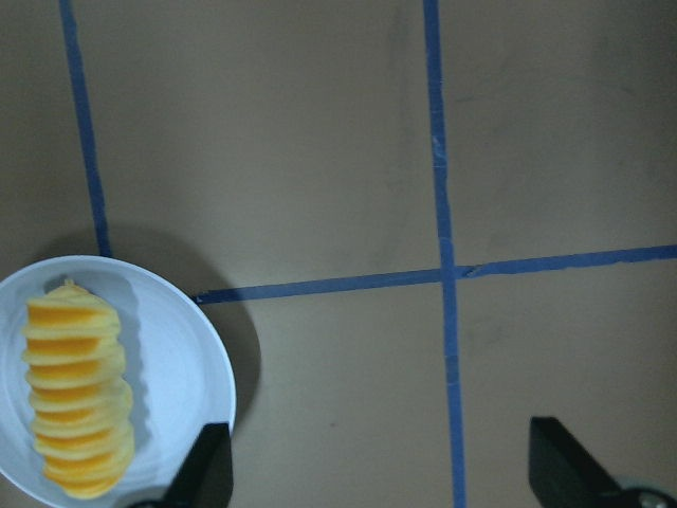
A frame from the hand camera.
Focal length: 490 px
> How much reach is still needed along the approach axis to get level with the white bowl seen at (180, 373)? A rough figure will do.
205mm from the fingertips.
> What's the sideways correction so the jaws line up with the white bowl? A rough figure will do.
Estimate: 133mm to the left.
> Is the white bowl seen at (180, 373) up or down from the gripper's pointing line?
It's down in the gripper's frame.
